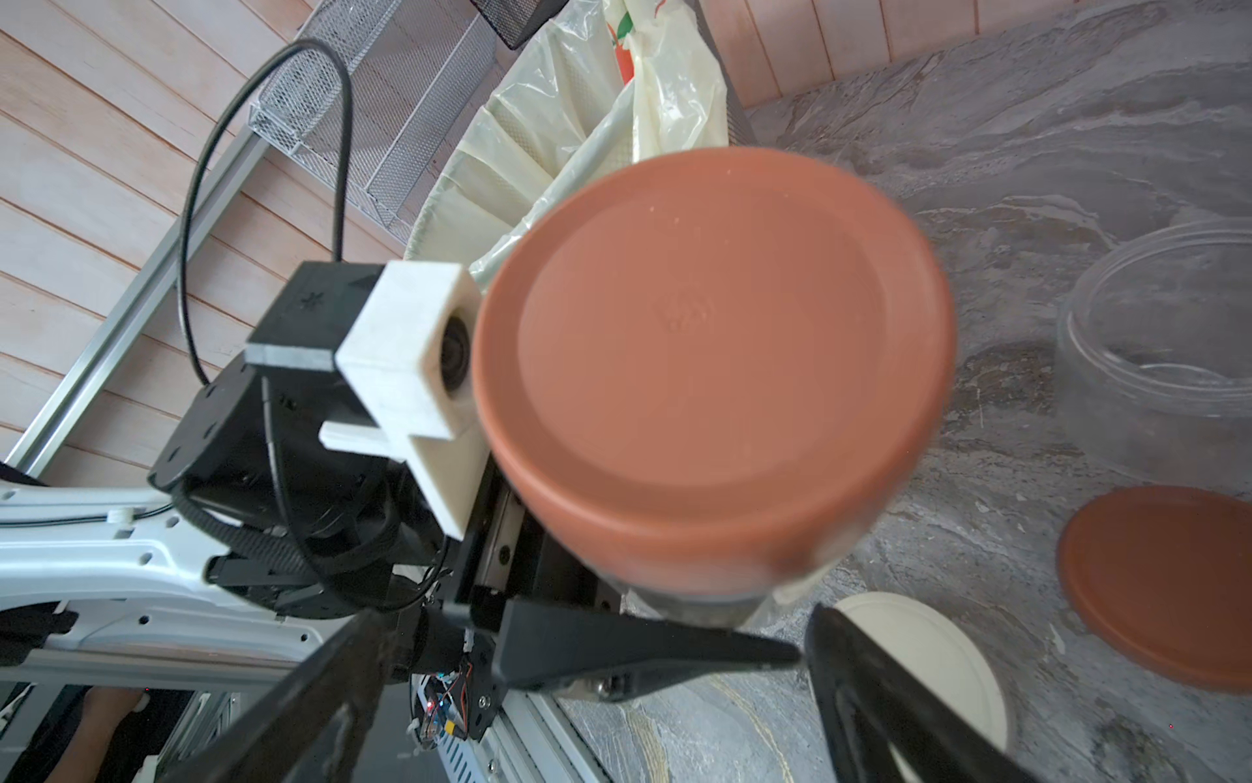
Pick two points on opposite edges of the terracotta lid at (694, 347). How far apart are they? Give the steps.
Real size ≈ 6.7 cm
Opposite edges: (537, 225), (888, 498)
Size in the image = sqrt((888 - 537)^2 + (498 - 225)^2) = 445 px
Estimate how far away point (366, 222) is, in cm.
66.7
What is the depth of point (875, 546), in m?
0.300
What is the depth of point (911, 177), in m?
0.403
